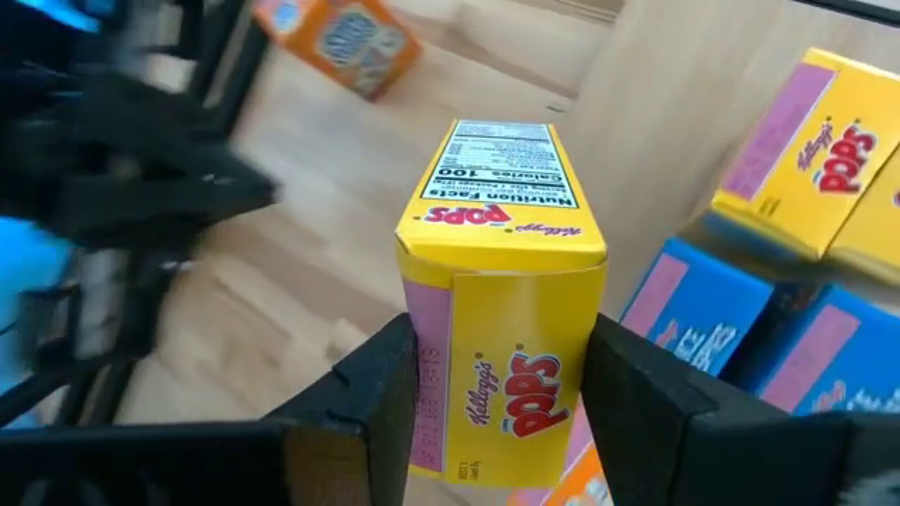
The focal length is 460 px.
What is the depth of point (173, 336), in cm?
52.1
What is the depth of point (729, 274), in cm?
17.5
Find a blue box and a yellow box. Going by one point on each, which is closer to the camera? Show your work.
Blue box: at (695, 308), depth ≈ 17.9 cm
Yellow box: at (501, 246), depth ≈ 8.6 cm
Compare the depths: 8.6 < 17.9
Closer to the camera: yellow box
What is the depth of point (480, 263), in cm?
8.6
